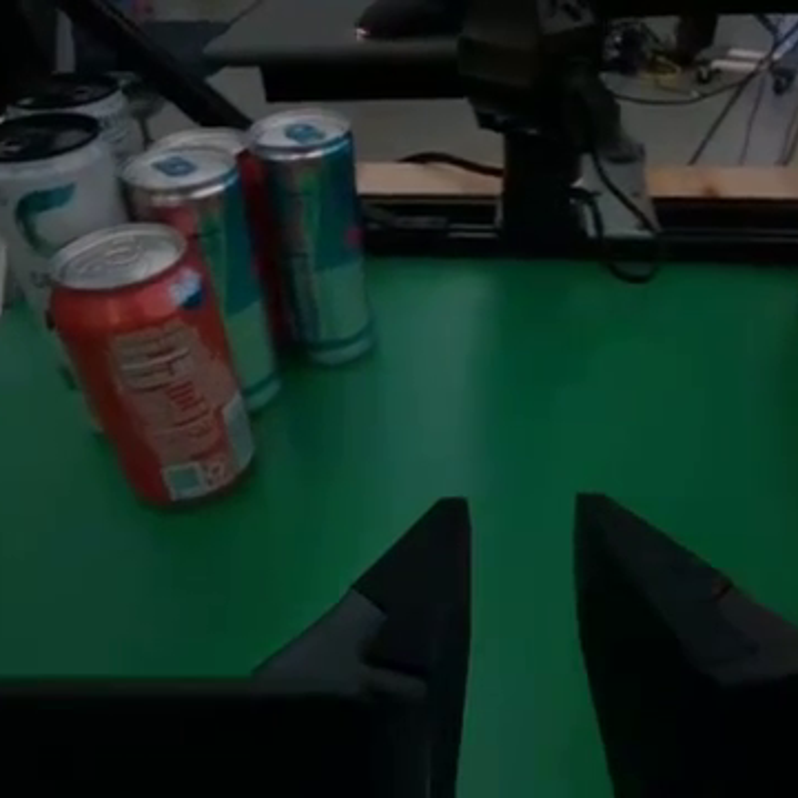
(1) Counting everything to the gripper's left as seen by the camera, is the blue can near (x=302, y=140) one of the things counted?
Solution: yes
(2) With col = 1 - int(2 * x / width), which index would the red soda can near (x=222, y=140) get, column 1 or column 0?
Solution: column 1
